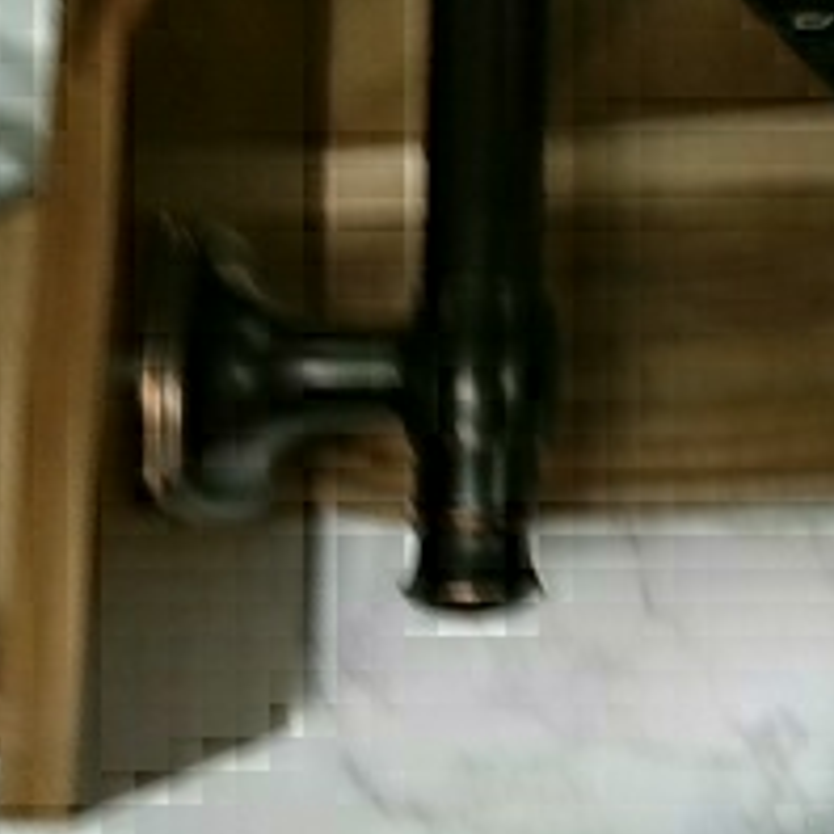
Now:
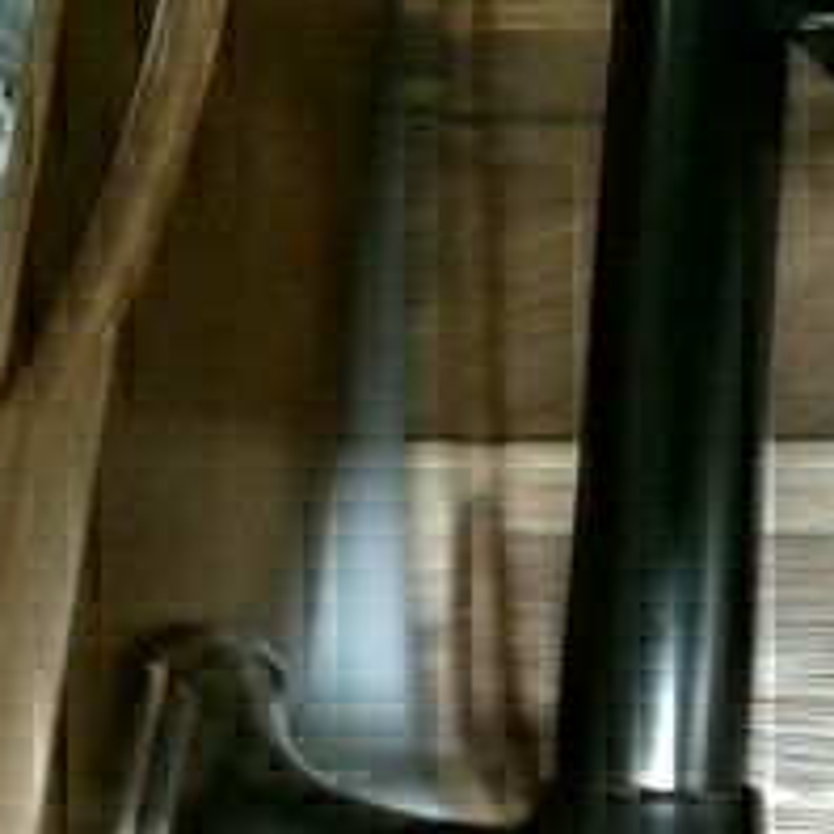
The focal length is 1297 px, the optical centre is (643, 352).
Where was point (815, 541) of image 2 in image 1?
hidden
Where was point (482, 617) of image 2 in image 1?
hidden
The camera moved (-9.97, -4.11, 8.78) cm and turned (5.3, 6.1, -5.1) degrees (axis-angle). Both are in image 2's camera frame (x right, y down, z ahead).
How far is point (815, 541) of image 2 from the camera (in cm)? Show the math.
In image 1: hidden, so can't triangulate
Depth by eye ≈ 21.0 cm
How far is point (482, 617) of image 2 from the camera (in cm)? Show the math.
In image 1: hidden, so can't triangulate
Depth by eye ≈ 20.4 cm
